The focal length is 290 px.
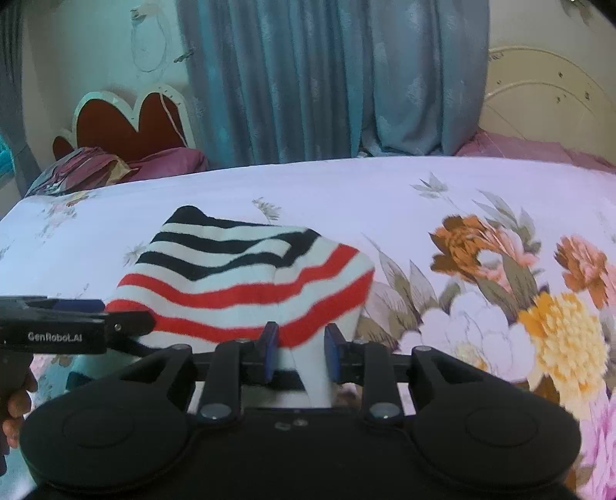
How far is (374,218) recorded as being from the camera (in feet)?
1.082

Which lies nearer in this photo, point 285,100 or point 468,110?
point 468,110

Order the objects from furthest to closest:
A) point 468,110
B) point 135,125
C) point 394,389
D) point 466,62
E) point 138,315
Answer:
point 135,125 → point 468,110 → point 466,62 → point 138,315 → point 394,389

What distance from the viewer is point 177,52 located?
116.5 centimetres

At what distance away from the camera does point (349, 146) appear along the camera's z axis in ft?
4.520

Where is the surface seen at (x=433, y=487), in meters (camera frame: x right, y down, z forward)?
(0.023, 0.039, 0.034)

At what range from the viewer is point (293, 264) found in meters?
0.233

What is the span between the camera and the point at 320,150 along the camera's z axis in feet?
4.602

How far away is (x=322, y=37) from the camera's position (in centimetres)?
104.6

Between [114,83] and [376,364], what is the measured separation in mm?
2076

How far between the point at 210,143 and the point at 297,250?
1.481m

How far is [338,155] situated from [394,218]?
47.45 inches

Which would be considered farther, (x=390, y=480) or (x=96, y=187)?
(x=96, y=187)

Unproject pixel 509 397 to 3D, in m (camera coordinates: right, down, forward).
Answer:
(0.052, 0.034, 0.052)

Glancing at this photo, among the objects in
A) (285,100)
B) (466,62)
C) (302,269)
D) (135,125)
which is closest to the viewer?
(302,269)

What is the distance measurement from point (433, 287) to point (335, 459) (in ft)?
0.753

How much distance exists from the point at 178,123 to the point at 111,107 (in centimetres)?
56.2

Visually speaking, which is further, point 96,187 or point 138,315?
point 96,187

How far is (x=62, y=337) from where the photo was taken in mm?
122

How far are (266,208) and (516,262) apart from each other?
312mm

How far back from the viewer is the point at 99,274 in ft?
1.049

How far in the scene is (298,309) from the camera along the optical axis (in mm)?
193

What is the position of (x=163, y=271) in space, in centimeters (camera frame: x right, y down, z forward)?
(-13.0, 0.9, 24.6)
